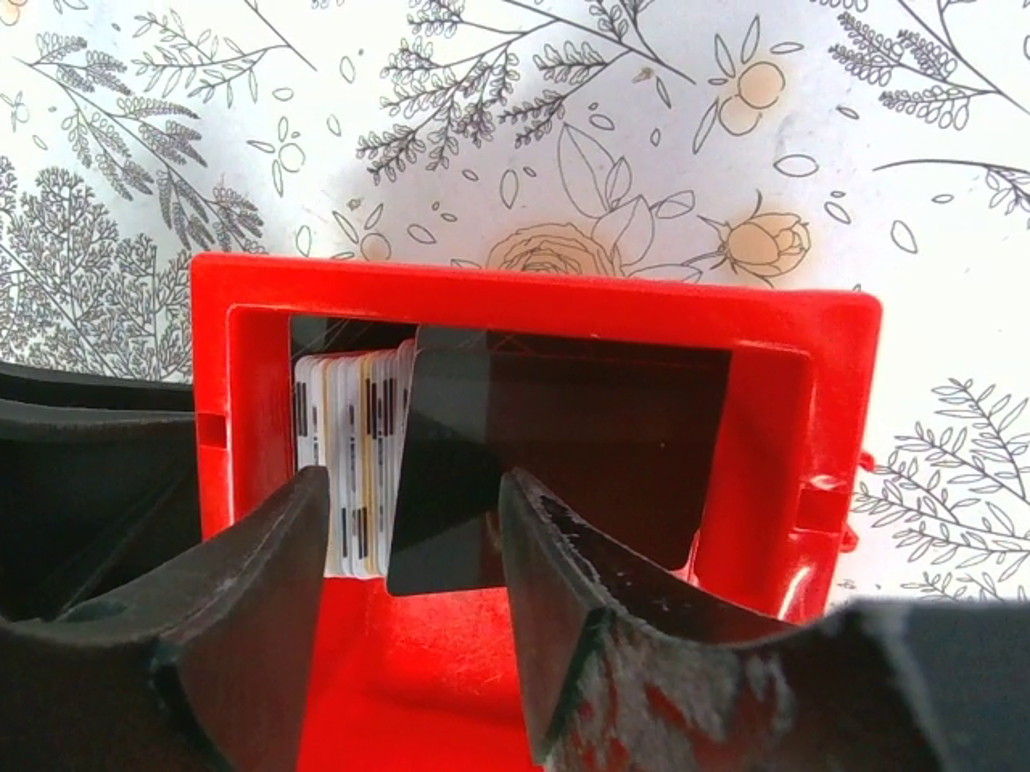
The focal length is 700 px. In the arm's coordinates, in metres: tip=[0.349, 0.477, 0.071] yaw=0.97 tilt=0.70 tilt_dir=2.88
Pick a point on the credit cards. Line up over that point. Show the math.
Credit cards: pixel (348, 467)
Spot straight below the gripper: (420, 471)
Error right in the image ≈ -0.018 m
Error up in the image ≈ -0.002 m
Image right, in the arm's axes = (cos(yaw), sin(yaw)) = (cos(0.97), sin(0.97)) = (0.565, 0.825)
Image up, in the arm's axes = (-sin(yaw), cos(yaw)) = (-0.825, 0.565)
Move = error right × image right + error up × image up = -0.018 × (0.565, 0.825) + (-0.002) × (-0.825, 0.565) = (-0.009, -0.016) m
Target = tip + move = (0.349, 0.477) + (-0.009, -0.016) = (0.340, 0.461) m
Distance to move = √((-0.009)² + (-0.016)²) = 0.018 m
Lined up already (within 0.02 m)? 0.018 < 0.02, so yes
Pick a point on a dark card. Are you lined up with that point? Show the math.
Dark card: pixel (453, 483)
Spot straight below the gripper: (420, 471)
Error right in the image ≈ 0.006 m
Error up in the image ≈ -0.004 m
Image right, in the arm's axes = (cos(yaw), sin(yaw)) = (cos(0.97), sin(0.97)) = (0.565, 0.825)
Image up, in the arm's axes = (-sin(yaw), cos(yaw)) = (-0.825, 0.565)
Move = error right × image right + error up × image up = 0.006 × (0.565, 0.825) + (-0.004) × (-0.825, 0.565) = (0.007, 0.003) m
Target = tip + move = (0.349, 0.477) + (0.007, 0.003) = (0.356, 0.480) m
Distance to move = √(0.007² + 0.003²) = 0.008 m
Lined up (within 0.02 m)? 0.008 < 0.02, so yes
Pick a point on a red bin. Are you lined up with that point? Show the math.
Red bin: pixel (539, 296)
Spot straight below the gripper: (420, 471)
Error right in the image ≈ 0.028 m
Error up in the image ≈ 0.039 m
Image right, in the arm's axes = (cos(yaw), sin(yaw)) = (cos(0.97), sin(0.97)) = (0.565, 0.825)
Image up, in the arm's axes = (-sin(yaw), cos(yaw)) = (-0.825, 0.565)
Move = error right × image right + error up × image up = 0.028 × (0.565, 0.825) + 0.039 × (-0.825, 0.565) = (-0.016, 0.045) m
Target = tip + move = (0.349, 0.477) + (-0.016, 0.045) = (0.333, 0.522) m
Distance to move = √((-0.016)² + 0.045²) = 0.048 m
Lined up (within 0.02 m)? 0.048 ≥ 0.02, so no
